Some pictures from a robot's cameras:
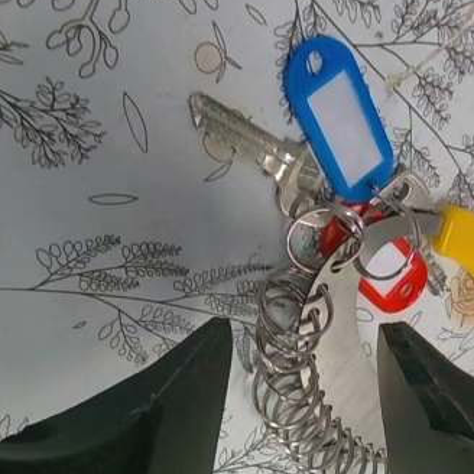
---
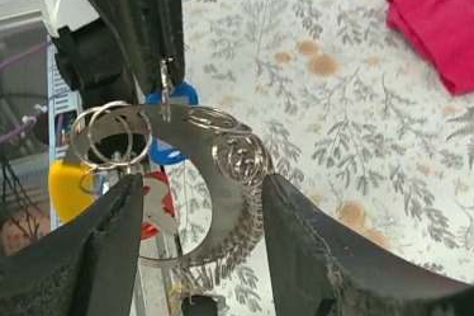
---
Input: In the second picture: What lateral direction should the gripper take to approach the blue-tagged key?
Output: Left
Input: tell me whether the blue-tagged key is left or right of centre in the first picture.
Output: Right
